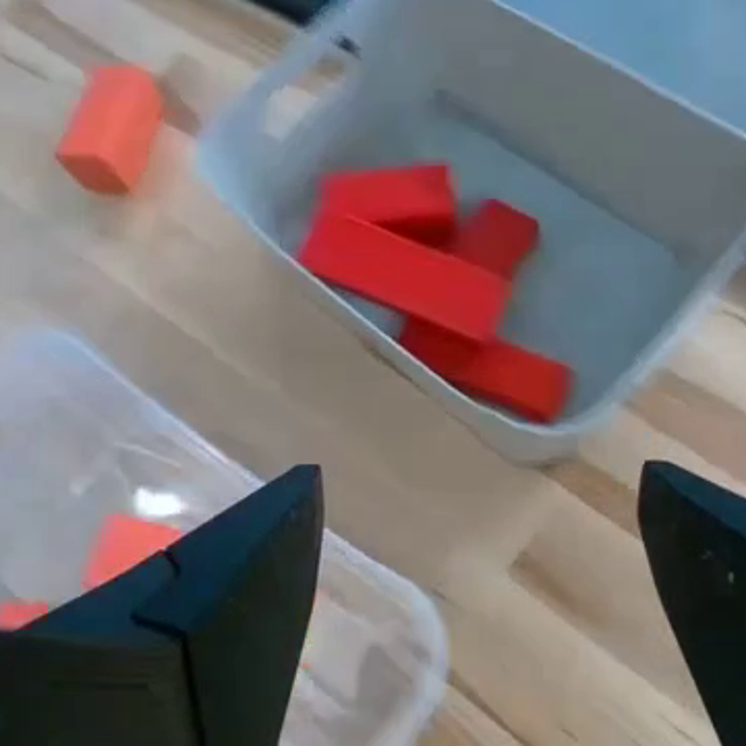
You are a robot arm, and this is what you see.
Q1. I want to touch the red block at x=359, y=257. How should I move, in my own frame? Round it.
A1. Left 0.04 m, then up 0.00 m, then forward 0.19 m.

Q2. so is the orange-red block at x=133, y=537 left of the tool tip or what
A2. Yes.

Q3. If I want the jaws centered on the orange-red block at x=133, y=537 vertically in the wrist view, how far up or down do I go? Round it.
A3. Down 0.10 m.

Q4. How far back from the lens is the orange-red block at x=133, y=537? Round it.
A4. 0.26 m.

